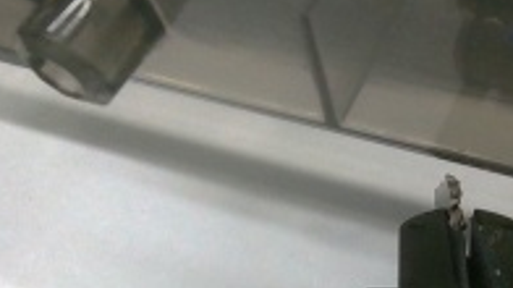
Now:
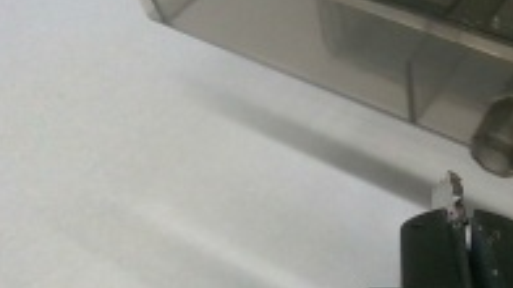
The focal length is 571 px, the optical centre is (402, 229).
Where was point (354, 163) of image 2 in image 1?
[52, 119]
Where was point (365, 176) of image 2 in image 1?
[63, 132]
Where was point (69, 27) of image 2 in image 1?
out of view
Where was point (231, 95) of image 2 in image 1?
out of view
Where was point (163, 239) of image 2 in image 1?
out of view
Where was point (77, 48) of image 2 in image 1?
out of view
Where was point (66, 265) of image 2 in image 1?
out of view
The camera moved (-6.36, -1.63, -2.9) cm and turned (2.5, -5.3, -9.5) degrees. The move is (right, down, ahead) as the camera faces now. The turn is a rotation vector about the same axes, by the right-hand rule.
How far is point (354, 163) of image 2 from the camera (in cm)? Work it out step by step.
Match in image 1: (52, 119)
Lens distortion: small
Without the rotation = (52, 119) rotated by (-2.5, 5.3, 9.5) degrees = (143, 101)
Parallax in x = 143 - 354 = -211 px
Pixels from centre = 143 - 402 = -259 px
Depth = (focal length * move right - pixels from centre * move ahead) / parallax = (571 * (-6.36) - (-259) * (-2.9)) / (-211) = (-3631.56 - 751.1) / (-211) = -4382.66 / (-211) = 20.8 cm
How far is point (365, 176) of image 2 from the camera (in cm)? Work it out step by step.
Match in image 1: (63, 132)
Lens distortion: small
Without the rotation = (63, 132) rotated by (-2.5, 5.3, 9.5) degrees = (150, 114)
Parallax in x = 150 - 365 = -215 px
Pixels from centre = 150 - 402 = -252 px
Depth = (focal length * move right - pixels from centre * move ahead) / parallax = (571 * (-6.36) - (-252) * (-2.9)) / (-215) = (-3631.56 - 730.8) / (-215) = -4362.36 / (-215) = 20.3 cm
